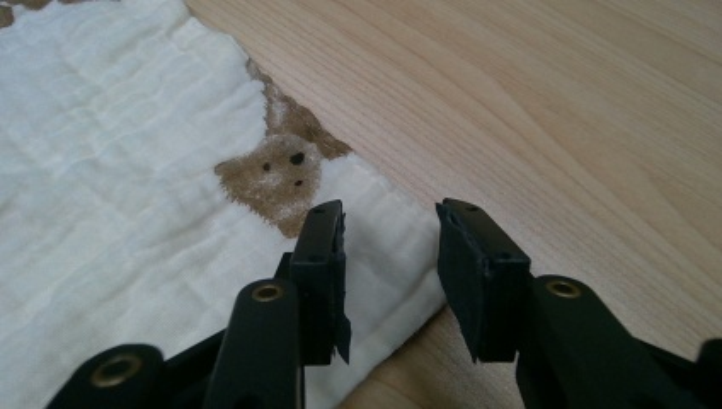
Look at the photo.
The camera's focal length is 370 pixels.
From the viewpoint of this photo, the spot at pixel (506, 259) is 7 cm away.
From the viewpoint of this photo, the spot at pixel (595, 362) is 5 cm away.
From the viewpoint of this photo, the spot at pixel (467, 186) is 12 cm away.
